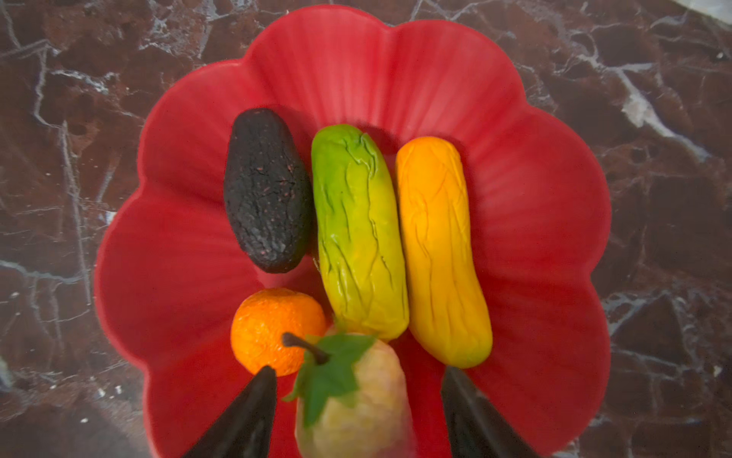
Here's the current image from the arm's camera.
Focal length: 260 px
Input: If the screen darkens row by row starting at the top, which of the small orange ball seen at [278, 310] or the dark avocado seen at [268, 188] goes dark first?
Output: The dark avocado
Input: Relative to the dark avocado seen at [268, 188], does the gripper go away from or toward it when sliding slightly right in the camera's view?
Output: Away from
